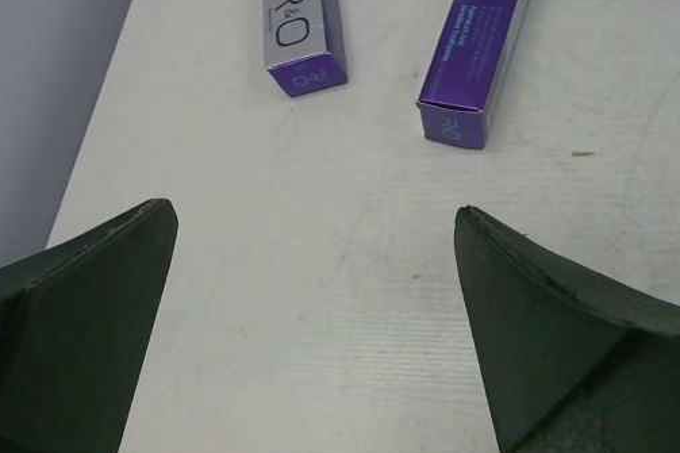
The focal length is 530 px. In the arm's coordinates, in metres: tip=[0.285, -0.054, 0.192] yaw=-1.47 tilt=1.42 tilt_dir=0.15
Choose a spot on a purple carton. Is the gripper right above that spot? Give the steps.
Purple carton: at (471, 62)
Spot straight below the gripper: (419, 339)
Offset right in the picture ≈ 0.049 m
Offset up in the picture ≈ 0.145 m
Picture right, in the arm's axes = (cos(yaw), sin(yaw)) = (cos(-1.47), sin(-1.47)) = (0.101, -0.995)
Picture up, in the arm's axes = (-sin(yaw), cos(yaw)) = (0.995, 0.101)
Move = offset right · picture right + offset up · picture up = 0.049 · (0.101, -0.995) + 0.145 · (0.995, 0.101) = (0.149, -0.034) m
Goal = tip + move = (0.285, -0.054) + (0.149, -0.034) = (0.434, -0.088) m
Length of the move = √(0.149² + (-0.034)²) = 0.153 m
Lined up (within 0.02 m)? 0.153 ≥ 0.02, so no
